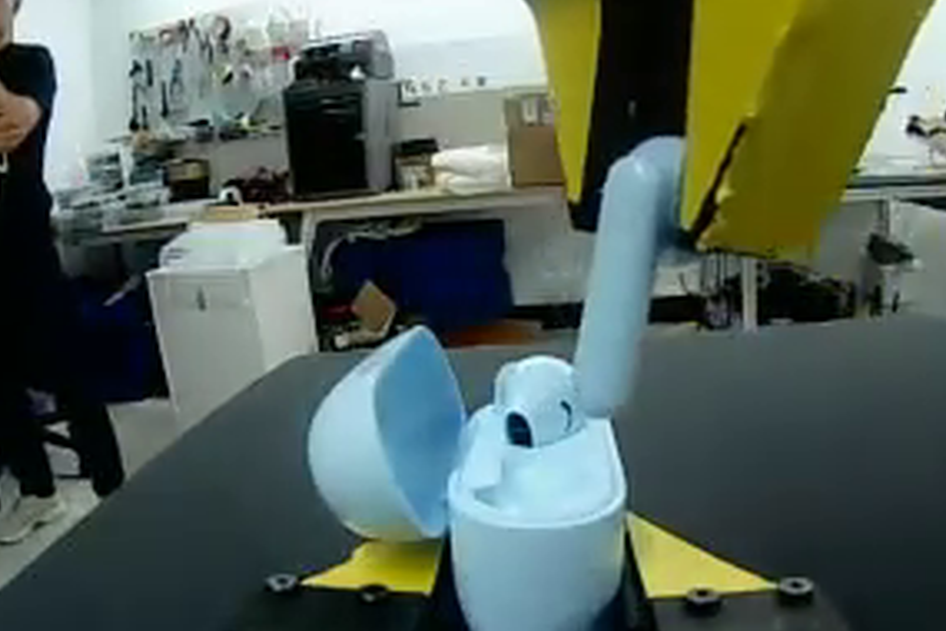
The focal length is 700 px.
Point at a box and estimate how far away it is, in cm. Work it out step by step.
Position in the image: (526, 111)
Edge pixels: (528, 95), (538, 185)
Size in pixels = sqrt((538 - 528)**2 + (185 - 95)**2) = 91 px
True size ~ 31.7 cm
Distance from the camera = focal length * true size / size in pixels = 700 * 31.7 / 91 = 243.8 cm
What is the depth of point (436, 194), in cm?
249.4
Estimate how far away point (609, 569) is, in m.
0.084
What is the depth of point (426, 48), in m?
2.998
